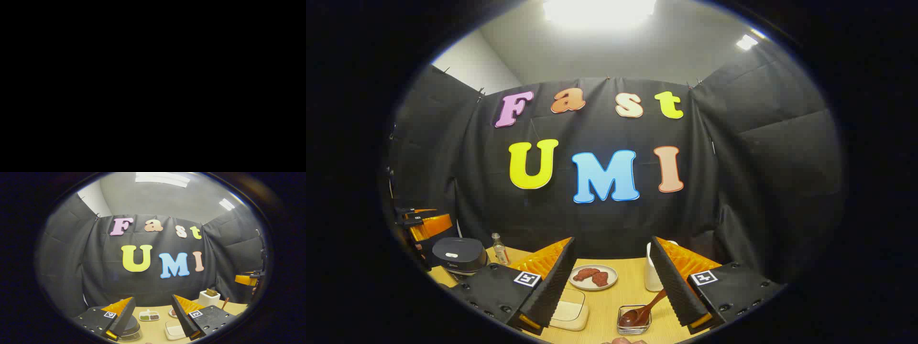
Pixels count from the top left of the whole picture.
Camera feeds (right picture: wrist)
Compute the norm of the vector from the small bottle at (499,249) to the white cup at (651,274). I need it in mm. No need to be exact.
649
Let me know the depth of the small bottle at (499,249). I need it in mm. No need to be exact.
468
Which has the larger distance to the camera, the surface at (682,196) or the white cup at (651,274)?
surface at (682,196)
